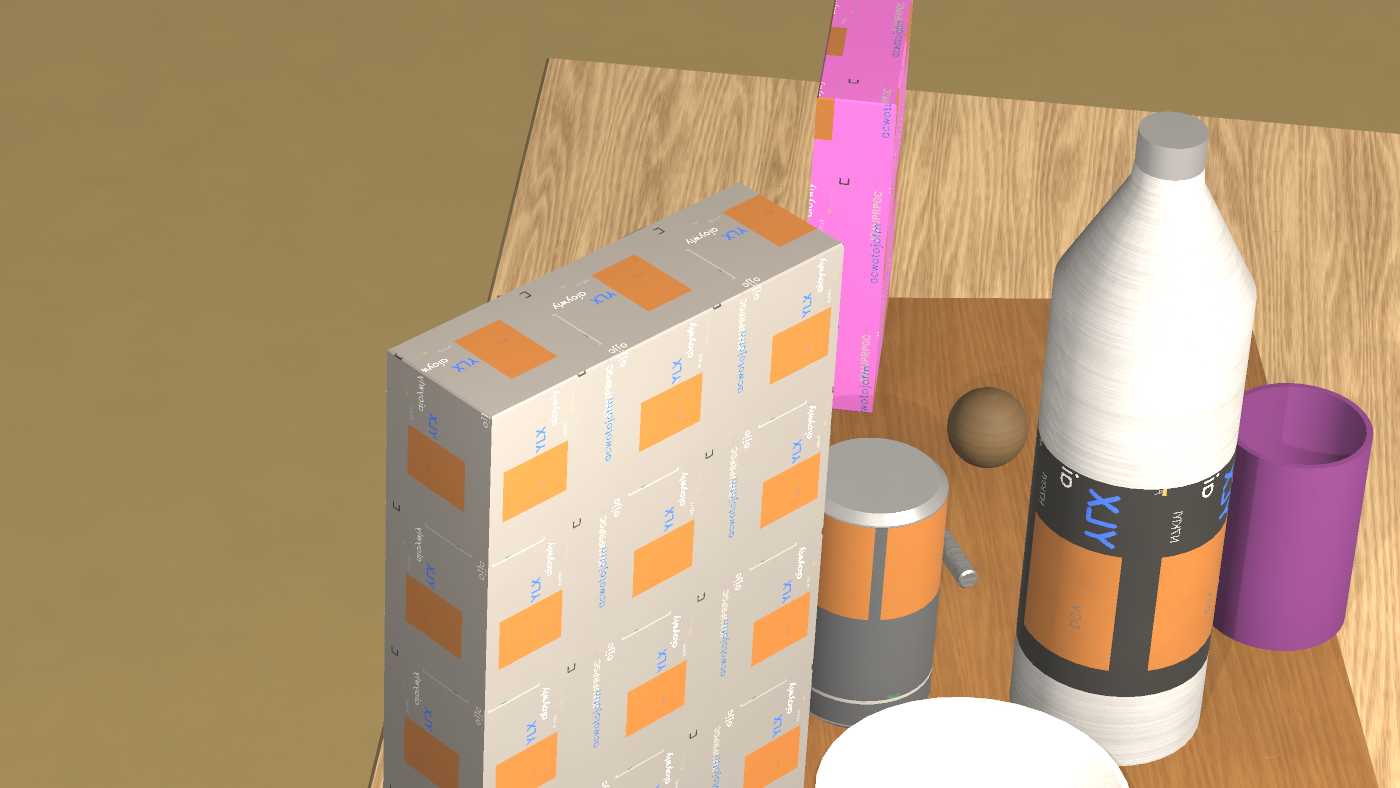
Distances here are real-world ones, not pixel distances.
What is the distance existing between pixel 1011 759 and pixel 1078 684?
4.6cm

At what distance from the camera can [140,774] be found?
3.303 metres

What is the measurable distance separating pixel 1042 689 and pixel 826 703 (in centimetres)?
9.8

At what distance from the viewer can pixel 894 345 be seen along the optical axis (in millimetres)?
2404

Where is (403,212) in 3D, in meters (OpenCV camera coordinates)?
(-0.247, -0.151, 3.915)

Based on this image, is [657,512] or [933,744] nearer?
[657,512]

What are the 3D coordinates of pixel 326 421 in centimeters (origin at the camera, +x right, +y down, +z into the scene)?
(-29.1, 2.1, 366.4)

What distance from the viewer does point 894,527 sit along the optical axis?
6.815 ft

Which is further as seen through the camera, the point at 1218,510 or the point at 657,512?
the point at 1218,510

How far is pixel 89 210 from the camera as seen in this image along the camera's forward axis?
3.896 metres

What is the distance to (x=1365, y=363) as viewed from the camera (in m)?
2.410

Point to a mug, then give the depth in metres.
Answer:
(1292,517), 2.164 metres

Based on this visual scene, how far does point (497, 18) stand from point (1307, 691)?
2105mm

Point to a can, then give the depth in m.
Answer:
(877, 579), 2.092 m

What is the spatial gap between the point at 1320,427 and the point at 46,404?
1.660 m

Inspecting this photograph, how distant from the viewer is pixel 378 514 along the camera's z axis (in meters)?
3.567

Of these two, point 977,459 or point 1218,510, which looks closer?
point 1218,510

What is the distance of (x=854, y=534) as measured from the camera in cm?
208.0

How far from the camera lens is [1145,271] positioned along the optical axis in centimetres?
199.8
